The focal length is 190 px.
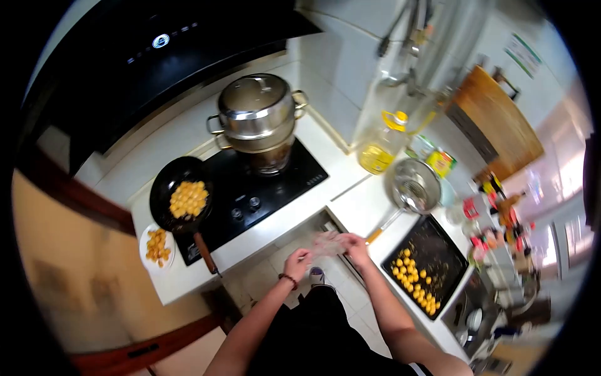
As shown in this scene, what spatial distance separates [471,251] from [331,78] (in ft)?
3.652

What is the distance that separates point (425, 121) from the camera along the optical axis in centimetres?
77.4

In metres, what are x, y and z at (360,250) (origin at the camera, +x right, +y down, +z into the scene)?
(0.162, 0.196, 0.529)

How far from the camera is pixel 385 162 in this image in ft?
2.597

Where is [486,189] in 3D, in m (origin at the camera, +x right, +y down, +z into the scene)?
(0.931, 0.027, 0.651)

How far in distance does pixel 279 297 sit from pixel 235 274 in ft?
3.332

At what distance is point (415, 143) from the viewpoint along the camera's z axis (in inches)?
34.64

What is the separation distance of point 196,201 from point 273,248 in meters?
0.765

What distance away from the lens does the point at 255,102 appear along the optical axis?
0.563 meters

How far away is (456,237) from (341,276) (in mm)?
948

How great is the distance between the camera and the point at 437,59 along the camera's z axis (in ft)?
1.571

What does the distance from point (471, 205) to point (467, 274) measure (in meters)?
0.369

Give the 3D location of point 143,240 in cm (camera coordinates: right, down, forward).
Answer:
(-81.7, 28.5, 67.9)

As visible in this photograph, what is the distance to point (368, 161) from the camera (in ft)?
2.922

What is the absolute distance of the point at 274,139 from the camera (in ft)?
2.131

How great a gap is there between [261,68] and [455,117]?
833mm

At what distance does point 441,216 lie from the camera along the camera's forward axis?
0.773 m

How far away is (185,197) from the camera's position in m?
0.705
